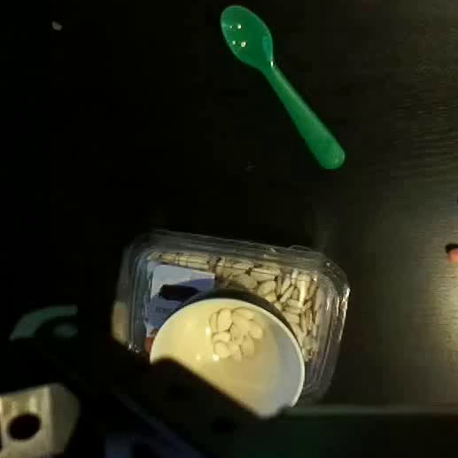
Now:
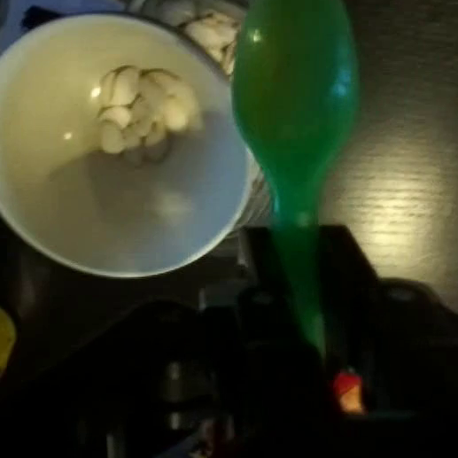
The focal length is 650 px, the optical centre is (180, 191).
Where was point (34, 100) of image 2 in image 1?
[177, 342]
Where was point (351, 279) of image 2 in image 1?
on the gripper
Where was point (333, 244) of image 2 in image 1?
on the gripper
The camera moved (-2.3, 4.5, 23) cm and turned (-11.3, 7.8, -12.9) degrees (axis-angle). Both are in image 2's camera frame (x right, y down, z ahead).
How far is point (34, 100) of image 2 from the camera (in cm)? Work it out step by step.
In image 1: (177, 342)
Lens distortion: small
Without the rotation = (177, 342) rotated by (11.3, -7.8, 12.9) degrees = (70, 199)
Disparity in y = 199 - 100 = 99 px
Pixels from centre = 199 - 191 = 8 px
Depth = (focal length * move down - pixels from centre * move ahead) / disparity = (650 * 4.5 - 8 * 23) / 99 = (2925 - 184) / 99 = 2741 / 99 = 27.7 cm
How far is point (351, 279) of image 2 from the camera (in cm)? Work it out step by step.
In image 1: it moves with the camera, so can't triangulate
Depth: about 13.9 cm
